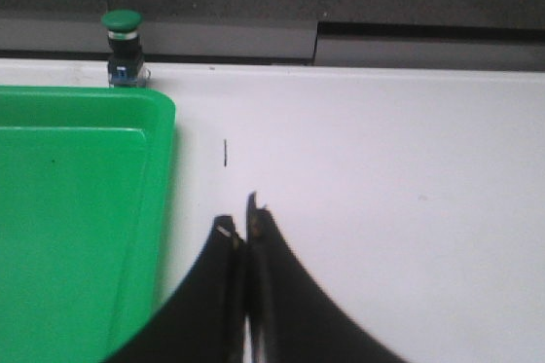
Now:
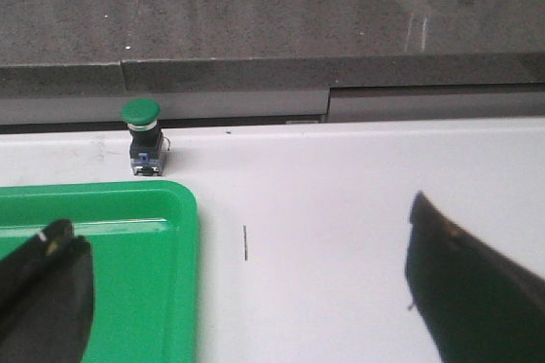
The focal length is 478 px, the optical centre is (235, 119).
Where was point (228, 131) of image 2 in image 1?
[211, 67]
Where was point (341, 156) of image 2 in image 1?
[327, 90]
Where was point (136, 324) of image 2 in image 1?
[103, 211]
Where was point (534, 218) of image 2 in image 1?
[524, 145]
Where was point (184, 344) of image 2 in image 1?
[155, 215]
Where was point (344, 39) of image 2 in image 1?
out of view
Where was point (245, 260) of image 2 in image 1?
[224, 166]
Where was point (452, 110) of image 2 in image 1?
[439, 59]
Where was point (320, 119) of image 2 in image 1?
[306, 62]
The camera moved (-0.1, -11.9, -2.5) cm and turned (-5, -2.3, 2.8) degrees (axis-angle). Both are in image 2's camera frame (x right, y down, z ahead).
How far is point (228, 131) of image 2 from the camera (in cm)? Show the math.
In image 1: (211, 67)
Lens distortion: small
With the camera's turn undone = (211, 67) rotated by (5, 2.3, -2.8) degrees = (226, 25)
Shift in y = 25 - 131 = -106 px
Pixels from centre = 25 - 119 = -94 px
Depth = (focal length * move down - pixels from centre * move ahead) / shift = (478 * (-11.9) - (-94) * (-2.5)) / (-106) = (-5688.2 - 235) / (-106) = -5923.2 / (-106) = 55.9 cm
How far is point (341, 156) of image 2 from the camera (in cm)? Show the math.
In image 1: (327, 90)
Lens distortion: small
With the camera's turn undone = (327, 90) rotated by (5, 2.3, -2.8) degrees = (345, 42)
Shift in y = 42 - 156 = -114 px
Pixels from centre = 42 - 119 = -77 px
Depth = (focal length * move down - pixels from centre * move ahead) / shift = (478 * (-11.9) - (-77) * (-2.5)) / (-114) = (-5688.2 - 192.5) / (-114) = -5880.7 / (-114) = 51.6 cm
